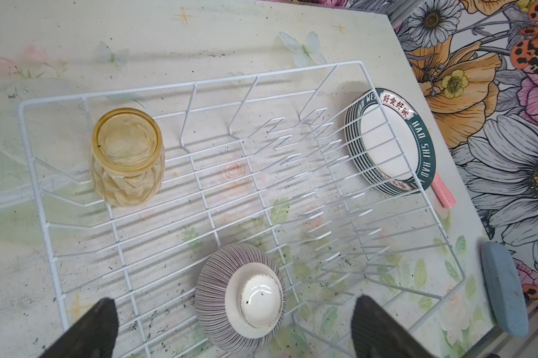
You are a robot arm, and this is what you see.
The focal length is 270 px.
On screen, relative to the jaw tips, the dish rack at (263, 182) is higher.
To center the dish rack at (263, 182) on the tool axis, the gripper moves 0.047 meters right and 0.131 meters down.
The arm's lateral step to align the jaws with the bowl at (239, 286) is 0.005 meters right.
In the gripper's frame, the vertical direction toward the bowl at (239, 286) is down.
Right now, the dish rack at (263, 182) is 0.334 meters from the gripper tips.
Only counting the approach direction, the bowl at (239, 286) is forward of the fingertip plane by 0.137 meters.
